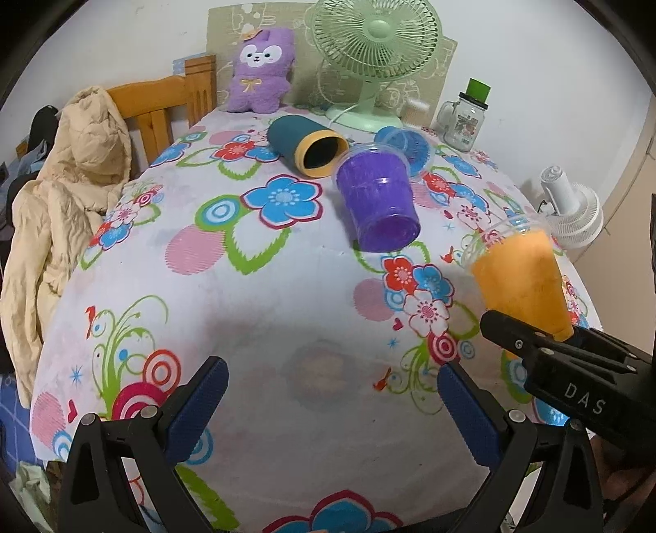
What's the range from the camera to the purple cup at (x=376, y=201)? 7.3 in
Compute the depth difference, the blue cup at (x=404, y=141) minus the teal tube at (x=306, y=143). 2.3 in
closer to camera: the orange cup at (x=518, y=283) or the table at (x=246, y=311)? the orange cup
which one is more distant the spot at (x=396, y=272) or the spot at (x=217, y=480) the spot at (x=396, y=272)
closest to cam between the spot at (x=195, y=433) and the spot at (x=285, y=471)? the spot at (x=195, y=433)
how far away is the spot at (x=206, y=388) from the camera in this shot 3.4 in
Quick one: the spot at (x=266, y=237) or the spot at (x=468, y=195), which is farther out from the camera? the spot at (x=468, y=195)
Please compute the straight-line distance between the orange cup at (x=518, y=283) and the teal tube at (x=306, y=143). 9.3 in
